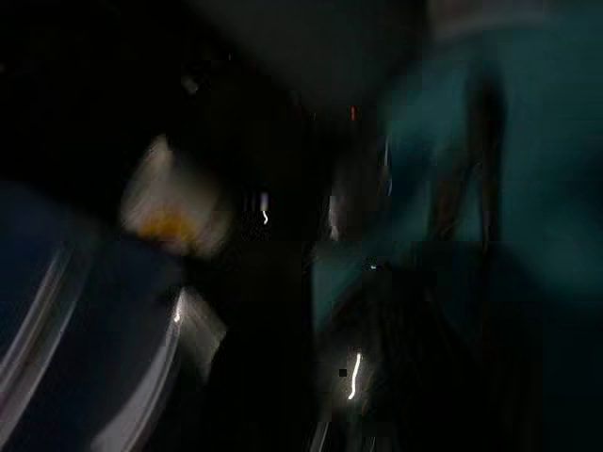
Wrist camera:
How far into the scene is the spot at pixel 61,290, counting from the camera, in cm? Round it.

26 cm

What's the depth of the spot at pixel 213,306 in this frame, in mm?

285 mm

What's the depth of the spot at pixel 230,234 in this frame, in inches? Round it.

12 in

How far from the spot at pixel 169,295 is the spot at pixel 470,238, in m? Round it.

0.25 m

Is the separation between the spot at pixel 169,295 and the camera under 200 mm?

no

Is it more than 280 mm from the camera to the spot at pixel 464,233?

no

